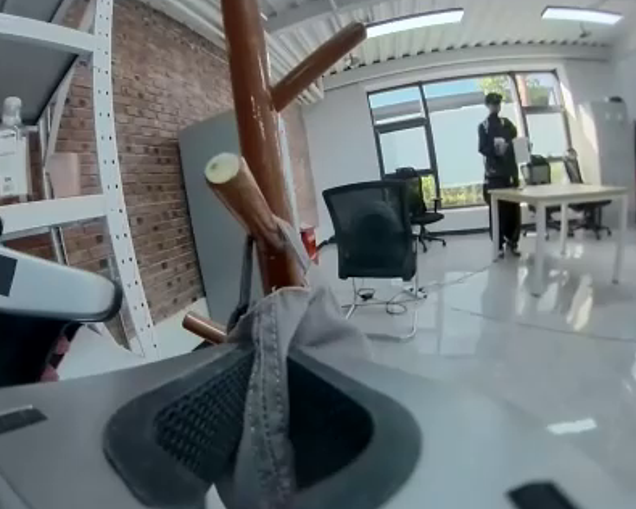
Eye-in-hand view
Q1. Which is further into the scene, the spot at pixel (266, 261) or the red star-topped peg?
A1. Can't see any red star-topped peg

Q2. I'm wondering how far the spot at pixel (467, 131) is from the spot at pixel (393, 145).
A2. 4.1 feet

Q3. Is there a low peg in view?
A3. Yes

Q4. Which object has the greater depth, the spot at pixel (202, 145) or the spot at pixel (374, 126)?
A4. The spot at pixel (374, 126)

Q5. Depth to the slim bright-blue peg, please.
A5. Not visible

